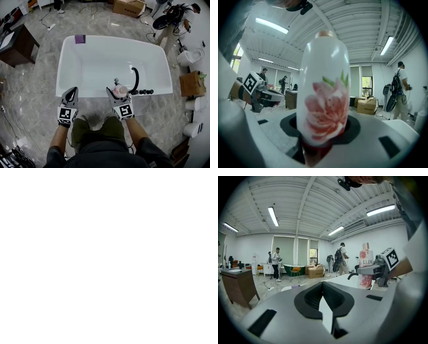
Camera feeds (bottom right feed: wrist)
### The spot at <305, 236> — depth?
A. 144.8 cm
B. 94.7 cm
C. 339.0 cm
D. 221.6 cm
C.

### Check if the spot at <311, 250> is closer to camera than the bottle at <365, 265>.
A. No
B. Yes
A.

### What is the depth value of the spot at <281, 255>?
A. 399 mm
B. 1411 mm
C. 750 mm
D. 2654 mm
D.

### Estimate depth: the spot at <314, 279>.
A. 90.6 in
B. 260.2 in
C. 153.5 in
A.

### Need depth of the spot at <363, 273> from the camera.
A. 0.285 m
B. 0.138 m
B.

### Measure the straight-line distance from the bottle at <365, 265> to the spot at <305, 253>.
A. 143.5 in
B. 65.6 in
A.

